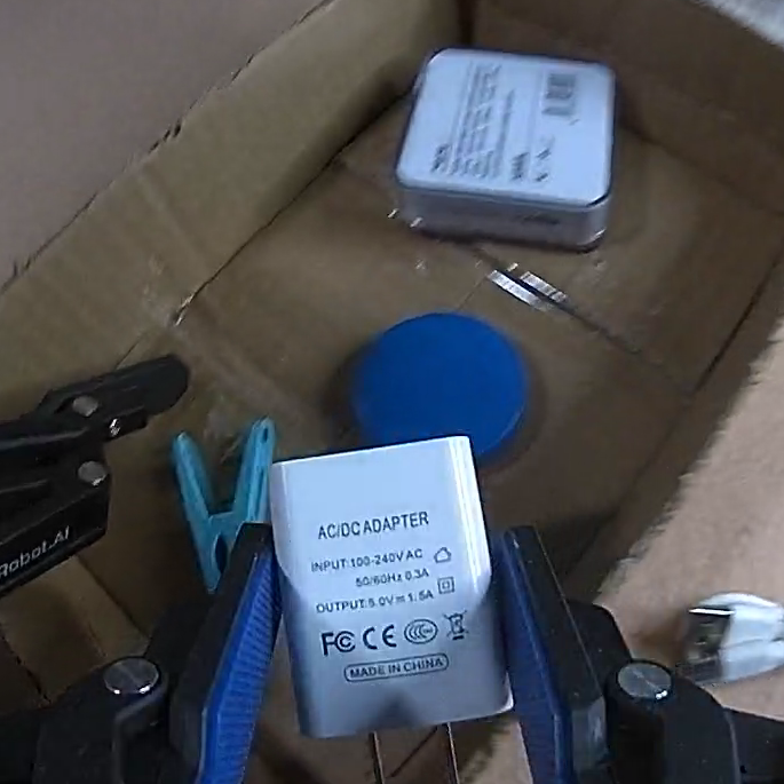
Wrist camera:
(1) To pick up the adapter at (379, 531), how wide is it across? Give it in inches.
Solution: 1.3 inches
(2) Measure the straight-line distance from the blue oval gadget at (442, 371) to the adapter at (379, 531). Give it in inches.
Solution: 3.9 inches
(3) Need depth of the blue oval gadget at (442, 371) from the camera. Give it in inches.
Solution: 7.9 inches
